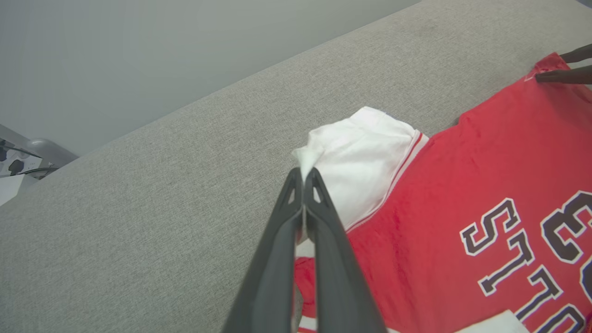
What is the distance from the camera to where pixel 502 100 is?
0.23m

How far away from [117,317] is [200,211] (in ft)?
0.34

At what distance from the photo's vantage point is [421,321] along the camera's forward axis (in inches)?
6.25

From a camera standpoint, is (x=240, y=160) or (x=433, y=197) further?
(x=240, y=160)

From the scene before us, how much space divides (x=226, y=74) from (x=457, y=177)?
1.495 ft

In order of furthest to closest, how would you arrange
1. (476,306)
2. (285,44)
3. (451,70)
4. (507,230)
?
(285,44), (451,70), (507,230), (476,306)

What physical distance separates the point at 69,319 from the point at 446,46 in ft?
1.62

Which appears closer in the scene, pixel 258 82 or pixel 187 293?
pixel 187 293

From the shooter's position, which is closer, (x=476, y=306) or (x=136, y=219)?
(x=476, y=306)

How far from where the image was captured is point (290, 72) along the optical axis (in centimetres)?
28.8

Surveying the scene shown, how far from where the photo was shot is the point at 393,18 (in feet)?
1.09

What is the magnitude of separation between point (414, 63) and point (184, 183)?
29.9 centimetres

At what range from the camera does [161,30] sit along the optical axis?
35.9 cm

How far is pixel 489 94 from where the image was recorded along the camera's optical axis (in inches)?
9.77

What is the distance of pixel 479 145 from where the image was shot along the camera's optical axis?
0.21 meters

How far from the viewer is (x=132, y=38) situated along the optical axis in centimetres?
34.9

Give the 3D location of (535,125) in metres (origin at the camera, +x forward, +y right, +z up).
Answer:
(0.219, 0.248, 0.035)

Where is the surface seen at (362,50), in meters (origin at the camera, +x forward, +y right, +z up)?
(0.296, 0.090, 0.144)

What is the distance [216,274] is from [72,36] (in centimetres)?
39.6

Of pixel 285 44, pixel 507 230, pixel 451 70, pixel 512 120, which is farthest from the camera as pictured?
pixel 285 44

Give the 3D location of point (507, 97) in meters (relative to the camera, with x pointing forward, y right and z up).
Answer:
(0.230, 0.227, 0.066)

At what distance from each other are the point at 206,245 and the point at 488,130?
288mm

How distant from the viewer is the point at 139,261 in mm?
188
